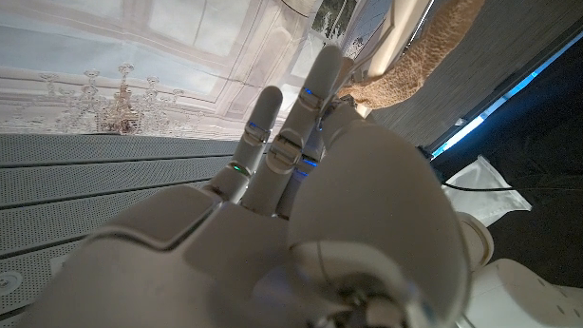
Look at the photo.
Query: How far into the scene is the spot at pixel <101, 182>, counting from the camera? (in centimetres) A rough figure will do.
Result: Roughly 111 centimetres.
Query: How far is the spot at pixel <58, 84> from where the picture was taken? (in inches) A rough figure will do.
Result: Roughly 16 inches from the viewpoint.
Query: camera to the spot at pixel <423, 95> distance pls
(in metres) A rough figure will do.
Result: I'd say 1.65 metres.
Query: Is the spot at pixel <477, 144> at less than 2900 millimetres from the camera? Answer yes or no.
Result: yes
